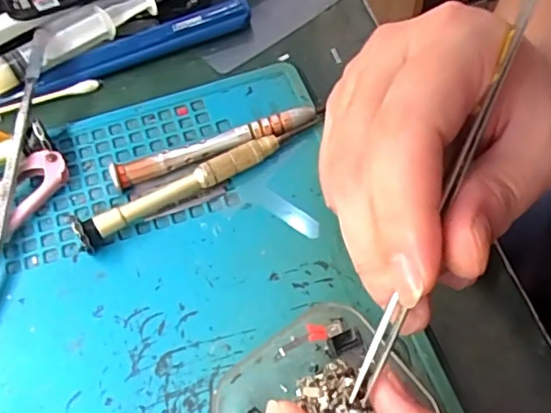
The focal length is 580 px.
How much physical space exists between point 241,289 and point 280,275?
0.017m

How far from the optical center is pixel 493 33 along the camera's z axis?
0.175 metres

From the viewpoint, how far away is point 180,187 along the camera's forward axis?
245mm

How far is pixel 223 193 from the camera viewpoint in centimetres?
25.3

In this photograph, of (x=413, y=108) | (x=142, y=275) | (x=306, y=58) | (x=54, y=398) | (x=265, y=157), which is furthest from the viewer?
(x=306, y=58)

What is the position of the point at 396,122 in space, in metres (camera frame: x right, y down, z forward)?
(0.032, -0.022, 0.159)

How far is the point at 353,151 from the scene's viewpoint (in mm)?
169

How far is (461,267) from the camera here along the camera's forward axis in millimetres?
156

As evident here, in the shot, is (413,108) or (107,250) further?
(107,250)

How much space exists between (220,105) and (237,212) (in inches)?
2.39

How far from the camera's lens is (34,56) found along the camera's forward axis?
279 mm

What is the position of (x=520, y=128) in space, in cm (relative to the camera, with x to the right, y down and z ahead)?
(7.6, -2.3, 18.4)

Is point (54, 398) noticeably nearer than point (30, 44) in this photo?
Yes

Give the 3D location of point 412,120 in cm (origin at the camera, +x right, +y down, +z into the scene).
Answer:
(3.6, -2.2, 15.7)

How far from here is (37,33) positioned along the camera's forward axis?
279mm

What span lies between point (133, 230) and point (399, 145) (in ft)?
0.430

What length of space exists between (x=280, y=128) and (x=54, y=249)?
11.1cm

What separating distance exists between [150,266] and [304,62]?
0.130 m

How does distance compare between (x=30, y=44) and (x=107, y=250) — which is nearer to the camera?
(x=107, y=250)

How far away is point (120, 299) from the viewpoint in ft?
0.748

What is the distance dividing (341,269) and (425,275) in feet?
0.266

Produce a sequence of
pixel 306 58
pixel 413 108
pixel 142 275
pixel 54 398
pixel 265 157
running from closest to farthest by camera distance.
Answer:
pixel 413 108 → pixel 54 398 → pixel 142 275 → pixel 265 157 → pixel 306 58

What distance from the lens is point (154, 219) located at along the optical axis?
0.246 metres
